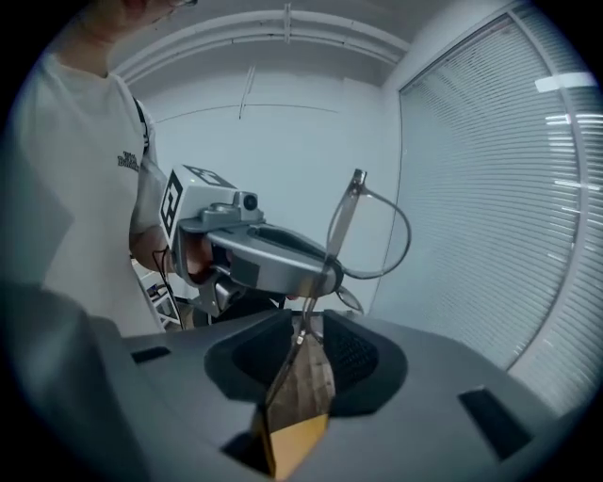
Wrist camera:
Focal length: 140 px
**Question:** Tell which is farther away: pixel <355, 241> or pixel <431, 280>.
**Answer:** pixel <355, 241>

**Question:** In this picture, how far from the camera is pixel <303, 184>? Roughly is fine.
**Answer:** 113 cm

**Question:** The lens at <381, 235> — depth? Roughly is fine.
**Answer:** 122 cm

